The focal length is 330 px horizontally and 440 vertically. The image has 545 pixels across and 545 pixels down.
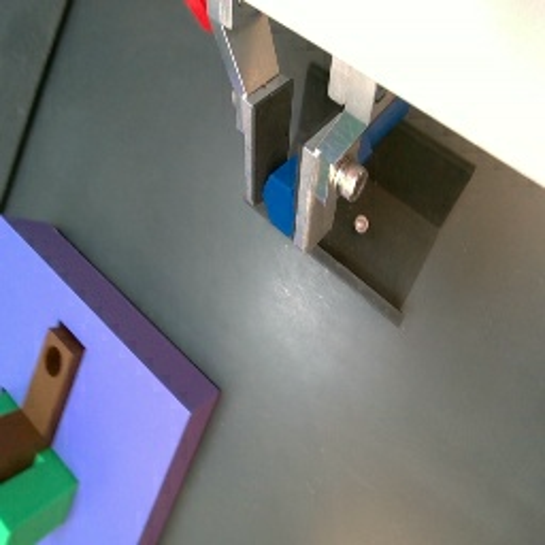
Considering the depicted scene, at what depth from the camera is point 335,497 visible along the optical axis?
261 millimetres

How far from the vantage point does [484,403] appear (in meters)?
0.230

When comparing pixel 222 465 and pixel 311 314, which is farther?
pixel 222 465

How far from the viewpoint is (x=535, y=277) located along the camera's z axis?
22.2cm

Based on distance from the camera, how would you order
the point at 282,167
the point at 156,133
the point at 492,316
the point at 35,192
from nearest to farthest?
the point at 282,167 → the point at 492,316 → the point at 156,133 → the point at 35,192

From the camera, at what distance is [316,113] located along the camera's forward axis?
247 millimetres

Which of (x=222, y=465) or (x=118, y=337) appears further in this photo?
(x=222, y=465)

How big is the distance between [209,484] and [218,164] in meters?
0.212

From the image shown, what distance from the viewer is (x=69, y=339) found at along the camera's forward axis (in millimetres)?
270

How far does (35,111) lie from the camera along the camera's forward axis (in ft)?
1.183

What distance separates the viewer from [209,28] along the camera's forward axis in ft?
0.802

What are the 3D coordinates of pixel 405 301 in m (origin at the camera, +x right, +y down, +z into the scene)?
(0.104, 0.015, 0.247)

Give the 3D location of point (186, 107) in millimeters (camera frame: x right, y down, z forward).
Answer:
(-73, -115, 303)

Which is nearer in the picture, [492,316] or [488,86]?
[488,86]

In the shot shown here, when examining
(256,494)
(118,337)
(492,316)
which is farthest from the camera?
(256,494)

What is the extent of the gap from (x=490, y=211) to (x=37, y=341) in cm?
36.7

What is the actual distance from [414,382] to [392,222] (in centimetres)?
9.0

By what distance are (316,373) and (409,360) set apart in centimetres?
7.0

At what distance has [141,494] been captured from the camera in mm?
252

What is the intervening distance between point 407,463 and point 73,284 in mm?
288

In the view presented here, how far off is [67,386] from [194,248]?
134 mm

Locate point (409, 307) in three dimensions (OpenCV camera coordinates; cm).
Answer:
(10.6, 1.8, 24.6)

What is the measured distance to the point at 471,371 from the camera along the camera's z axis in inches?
9.16
